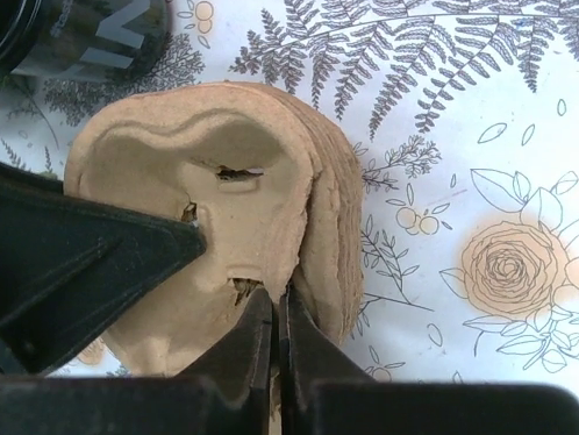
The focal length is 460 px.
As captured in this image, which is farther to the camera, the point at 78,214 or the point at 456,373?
the point at 456,373

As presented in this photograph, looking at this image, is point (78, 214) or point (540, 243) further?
point (540, 243)

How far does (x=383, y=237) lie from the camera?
21.2 cm

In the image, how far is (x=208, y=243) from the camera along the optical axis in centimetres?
18.9

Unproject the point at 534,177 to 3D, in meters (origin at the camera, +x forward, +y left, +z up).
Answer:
(0.187, -0.099, 0.016)

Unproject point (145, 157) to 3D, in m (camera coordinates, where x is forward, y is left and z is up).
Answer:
(0.167, 0.052, 0.022)

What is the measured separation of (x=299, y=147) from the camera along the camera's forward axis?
0.126 m

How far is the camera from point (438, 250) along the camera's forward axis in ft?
0.665

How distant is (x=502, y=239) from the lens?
19.2 cm

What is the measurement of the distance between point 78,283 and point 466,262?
0.156m

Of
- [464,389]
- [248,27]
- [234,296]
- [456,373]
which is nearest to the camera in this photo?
[464,389]

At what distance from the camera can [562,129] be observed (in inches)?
7.19

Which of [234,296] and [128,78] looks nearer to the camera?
[234,296]

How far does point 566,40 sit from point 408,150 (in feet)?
0.235

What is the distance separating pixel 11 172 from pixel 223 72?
0.118 meters

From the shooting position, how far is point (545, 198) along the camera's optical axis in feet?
0.609

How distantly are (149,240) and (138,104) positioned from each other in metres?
0.050

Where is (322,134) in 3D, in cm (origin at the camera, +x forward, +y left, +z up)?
(13.6, -1.0, 2.4)

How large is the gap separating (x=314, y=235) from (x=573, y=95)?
127 mm

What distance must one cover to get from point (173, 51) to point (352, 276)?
17.2 cm

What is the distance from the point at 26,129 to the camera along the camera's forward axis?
30.0cm

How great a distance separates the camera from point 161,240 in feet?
0.564

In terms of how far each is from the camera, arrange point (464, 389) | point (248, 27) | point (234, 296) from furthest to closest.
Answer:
point (248, 27) > point (234, 296) > point (464, 389)
